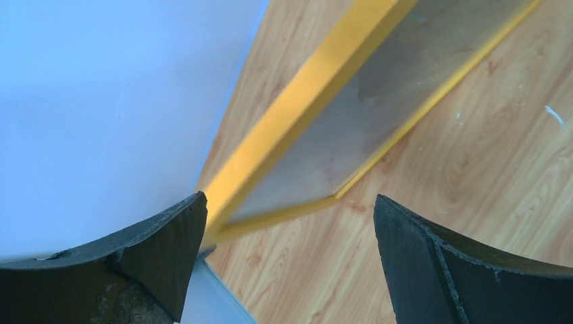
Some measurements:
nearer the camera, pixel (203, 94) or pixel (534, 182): pixel (534, 182)
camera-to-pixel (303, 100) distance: 7 inches
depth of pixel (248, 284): 25 inches
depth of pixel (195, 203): 5 inches
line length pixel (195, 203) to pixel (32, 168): 22 inches
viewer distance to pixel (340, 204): 20 inches
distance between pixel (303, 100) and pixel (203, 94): 22 inches
